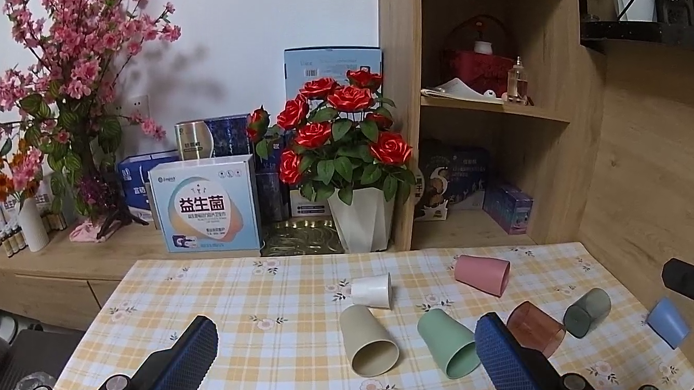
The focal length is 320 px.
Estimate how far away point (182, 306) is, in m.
0.56
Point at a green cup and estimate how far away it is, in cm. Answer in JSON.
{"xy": [448, 344], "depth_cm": 40.7}
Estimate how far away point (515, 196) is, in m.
0.84
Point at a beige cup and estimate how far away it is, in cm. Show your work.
Position in the image: (368, 339)
Edge pixels: (344, 349), (388, 331)
Apparent span = √((388 − 344)² + (349 − 331)²) = 48 px
Actual span ≈ 6.6 cm
Depth = focal length × actual span ÷ apparent span = 320 × 6.6 ÷ 48 = 44.0 cm
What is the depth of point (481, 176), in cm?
96.9
